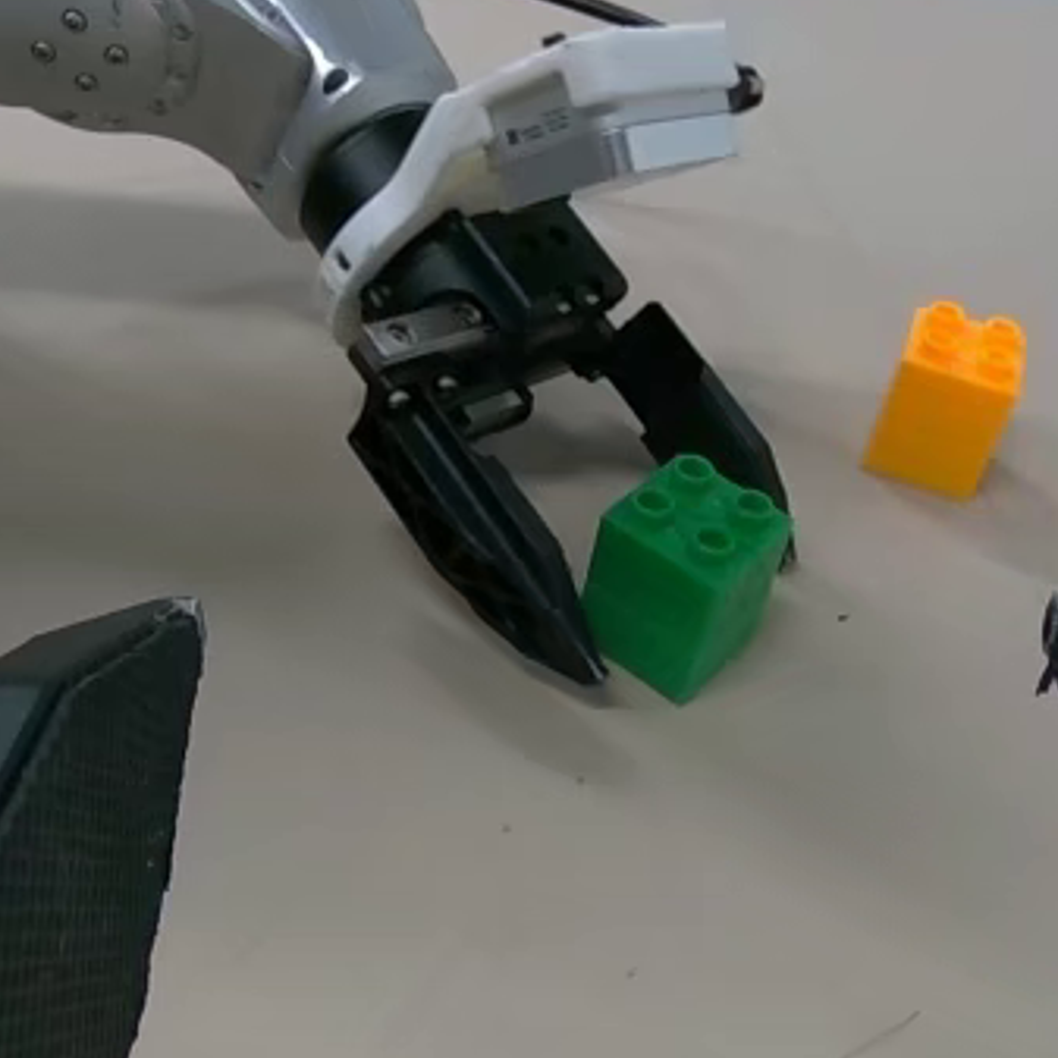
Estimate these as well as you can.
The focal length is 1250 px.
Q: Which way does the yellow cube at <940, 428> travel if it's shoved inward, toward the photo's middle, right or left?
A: Left
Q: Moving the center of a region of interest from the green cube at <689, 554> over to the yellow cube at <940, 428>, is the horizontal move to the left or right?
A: Right
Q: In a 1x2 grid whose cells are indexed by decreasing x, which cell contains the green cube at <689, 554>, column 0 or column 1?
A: Column 0
